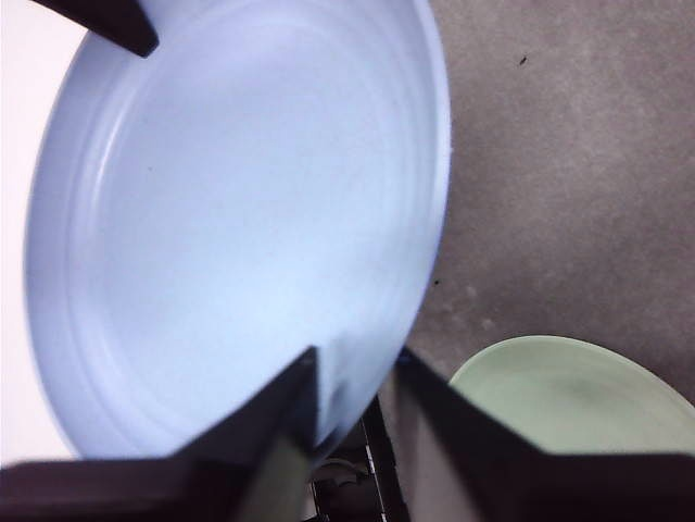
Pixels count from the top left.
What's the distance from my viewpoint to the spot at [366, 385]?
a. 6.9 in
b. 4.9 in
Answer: b. 4.9 in
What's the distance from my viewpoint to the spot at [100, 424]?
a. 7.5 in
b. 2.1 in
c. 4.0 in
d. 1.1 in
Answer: a. 7.5 in
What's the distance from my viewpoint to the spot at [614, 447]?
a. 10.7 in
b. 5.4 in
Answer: a. 10.7 in
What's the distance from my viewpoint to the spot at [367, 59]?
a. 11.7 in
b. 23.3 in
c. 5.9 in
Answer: c. 5.9 in
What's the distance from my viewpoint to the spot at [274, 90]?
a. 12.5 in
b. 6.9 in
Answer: b. 6.9 in
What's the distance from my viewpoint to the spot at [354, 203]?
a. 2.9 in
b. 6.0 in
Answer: b. 6.0 in
